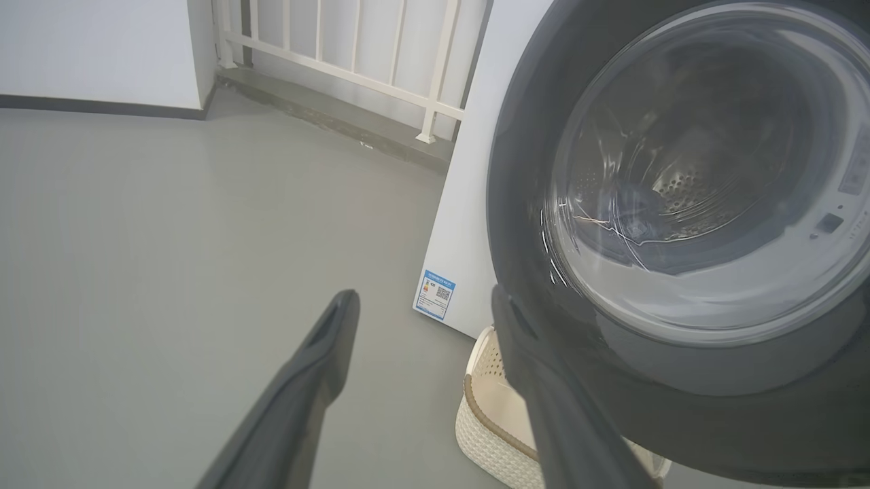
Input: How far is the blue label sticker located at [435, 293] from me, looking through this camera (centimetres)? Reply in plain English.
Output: The distance between the lens and the blue label sticker located at [435, 293] is 66.5 cm.
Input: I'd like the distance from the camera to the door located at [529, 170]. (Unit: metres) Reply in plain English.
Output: Looking through the camera, the door located at [529, 170] is about 0.464 m away.
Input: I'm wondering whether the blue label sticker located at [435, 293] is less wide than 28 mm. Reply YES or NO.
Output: NO.
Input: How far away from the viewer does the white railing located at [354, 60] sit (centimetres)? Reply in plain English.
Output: The depth of the white railing located at [354, 60] is 121.5 cm.
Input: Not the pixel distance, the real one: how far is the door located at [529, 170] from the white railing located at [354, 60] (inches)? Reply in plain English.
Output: From the door located at [529, 170] to the white railing located at [354, 60] it is 40.4 in.
